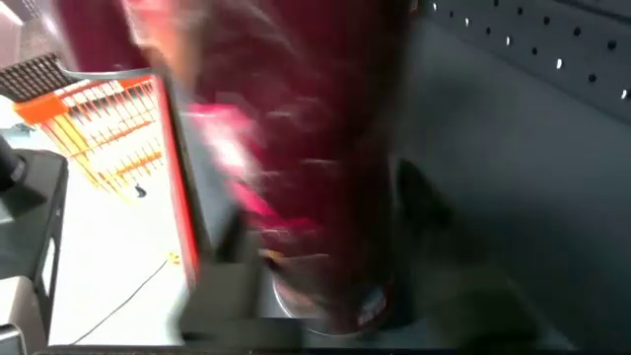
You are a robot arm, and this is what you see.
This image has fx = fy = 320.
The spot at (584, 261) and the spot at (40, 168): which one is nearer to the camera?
the spot at (584, 261)
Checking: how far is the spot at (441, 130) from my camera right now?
0.261 m
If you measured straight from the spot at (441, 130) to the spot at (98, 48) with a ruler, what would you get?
0.235 m
